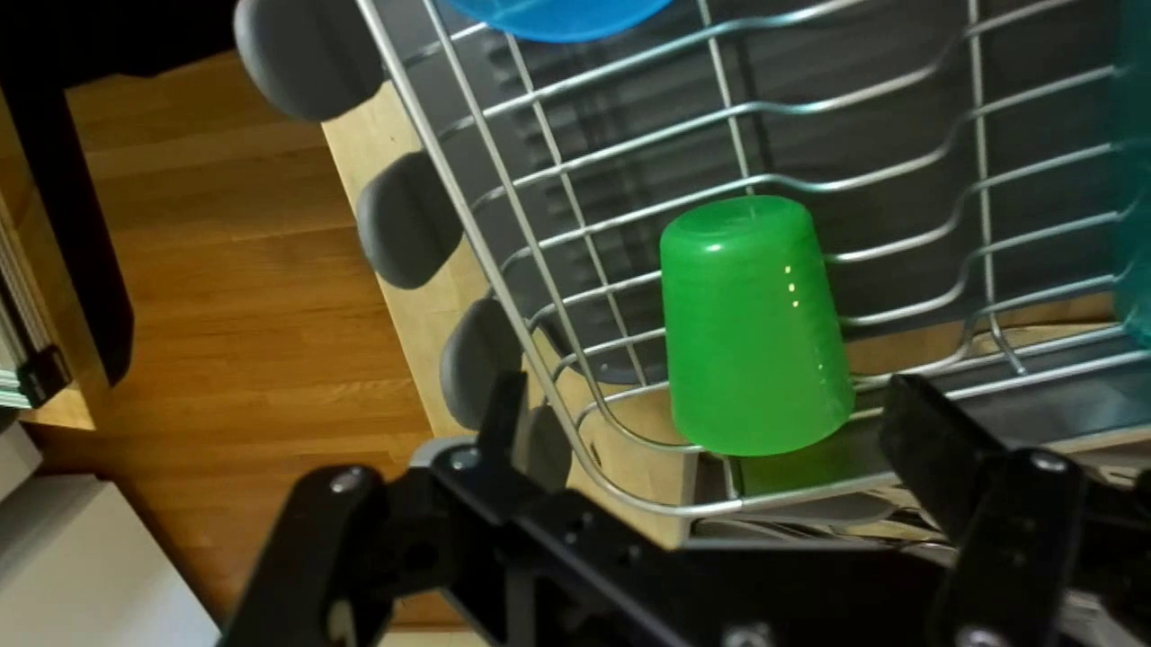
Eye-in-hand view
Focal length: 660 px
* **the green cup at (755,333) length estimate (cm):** 10.2
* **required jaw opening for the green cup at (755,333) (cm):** 6.8
